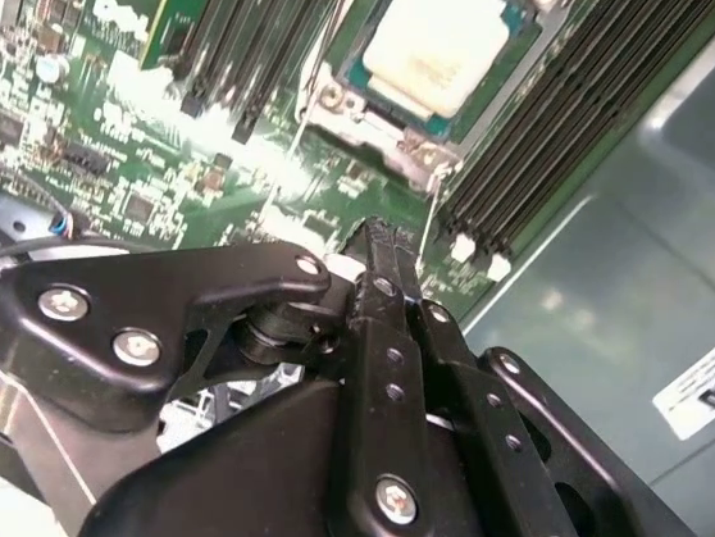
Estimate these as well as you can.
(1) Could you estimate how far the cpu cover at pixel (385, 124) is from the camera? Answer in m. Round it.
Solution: Approximately 0.20 meters.
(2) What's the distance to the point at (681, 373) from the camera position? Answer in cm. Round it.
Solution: Approximately 15 centimeters.
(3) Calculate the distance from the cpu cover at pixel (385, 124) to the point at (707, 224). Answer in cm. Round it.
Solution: Approximately 12 centimeters.
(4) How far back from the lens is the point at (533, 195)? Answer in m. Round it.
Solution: Approximately 0.23 meters.
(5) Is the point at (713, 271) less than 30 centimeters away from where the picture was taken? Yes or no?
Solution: Yes.
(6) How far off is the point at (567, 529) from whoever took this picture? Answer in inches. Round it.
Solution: Approximately 3 inches.
